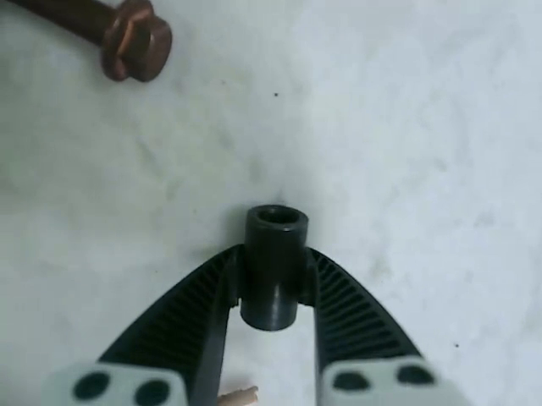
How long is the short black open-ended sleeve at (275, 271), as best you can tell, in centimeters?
3.8 cm

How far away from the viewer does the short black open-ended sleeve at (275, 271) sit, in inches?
4.3 in

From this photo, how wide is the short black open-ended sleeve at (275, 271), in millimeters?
18 mm

